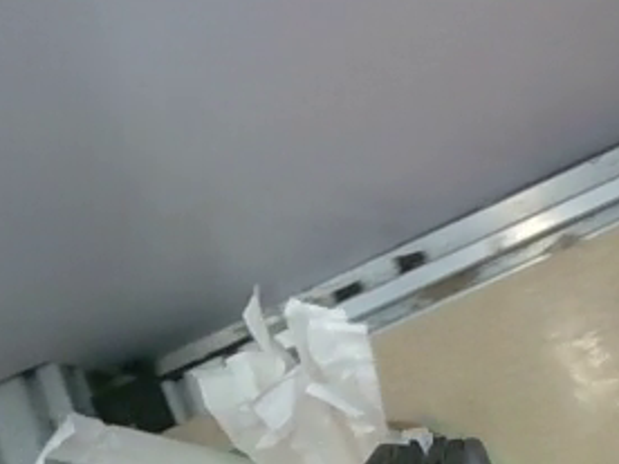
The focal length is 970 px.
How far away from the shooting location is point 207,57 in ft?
0.891

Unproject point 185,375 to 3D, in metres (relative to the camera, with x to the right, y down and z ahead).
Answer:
(-0.061, 0.073, 0.503)

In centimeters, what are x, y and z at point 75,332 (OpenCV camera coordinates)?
(-10.1, 4.5, 44.9)

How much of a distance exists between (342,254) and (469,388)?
0.307ft

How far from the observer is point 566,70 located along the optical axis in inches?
14.11

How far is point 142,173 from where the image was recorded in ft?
1.073

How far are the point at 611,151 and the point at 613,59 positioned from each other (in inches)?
3.69

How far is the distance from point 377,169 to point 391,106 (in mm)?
54

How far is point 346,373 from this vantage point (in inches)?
8.65

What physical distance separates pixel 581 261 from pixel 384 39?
0.175 meters

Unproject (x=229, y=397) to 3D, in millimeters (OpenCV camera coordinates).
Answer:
(-17, 38, 226)

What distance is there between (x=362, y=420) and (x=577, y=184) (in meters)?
0.261

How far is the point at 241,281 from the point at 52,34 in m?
0.233

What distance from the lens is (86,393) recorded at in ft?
1.616

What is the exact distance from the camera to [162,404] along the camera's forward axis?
0.497 metres

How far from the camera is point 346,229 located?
0.444 m

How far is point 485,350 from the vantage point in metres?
0.426

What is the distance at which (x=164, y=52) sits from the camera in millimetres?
264
